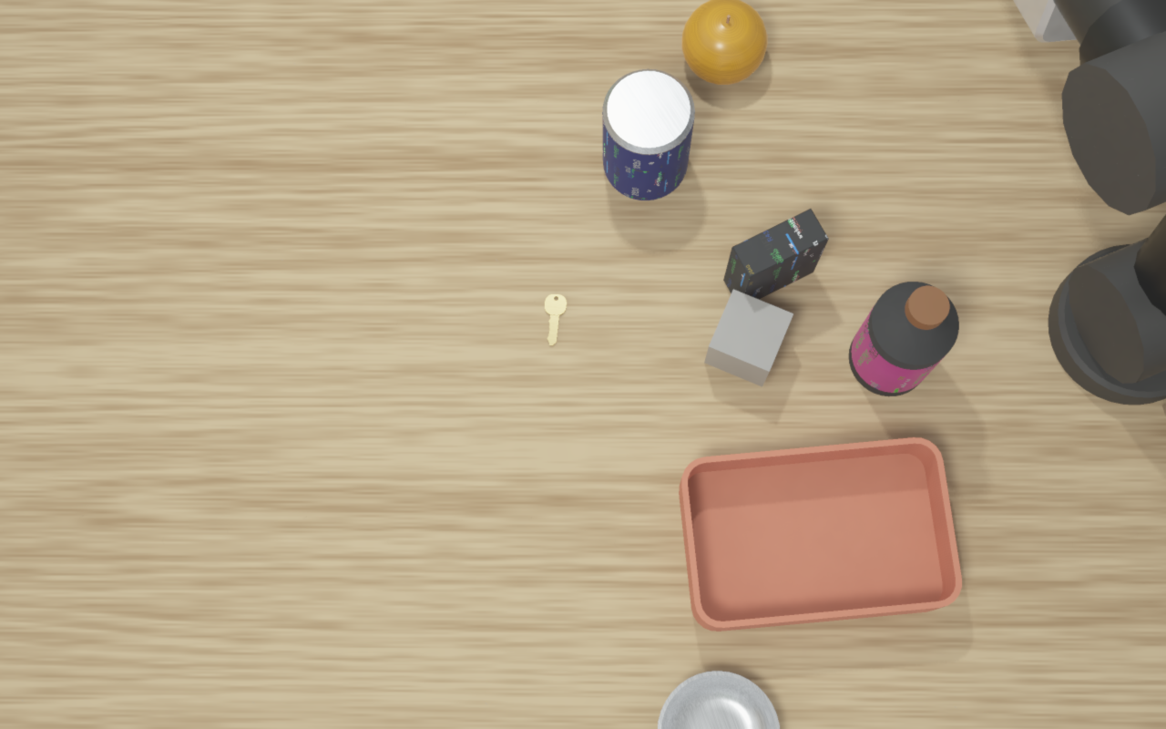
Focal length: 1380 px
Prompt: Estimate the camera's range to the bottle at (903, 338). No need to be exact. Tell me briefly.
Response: Somewhere near 1.04 metres.

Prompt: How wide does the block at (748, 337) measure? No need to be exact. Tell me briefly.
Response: It measures about 0.05 metres.

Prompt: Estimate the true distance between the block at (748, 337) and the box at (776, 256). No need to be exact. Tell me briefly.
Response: It's about 0.07 metres.

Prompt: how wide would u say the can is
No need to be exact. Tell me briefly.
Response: My estimate is 0.07 metres.

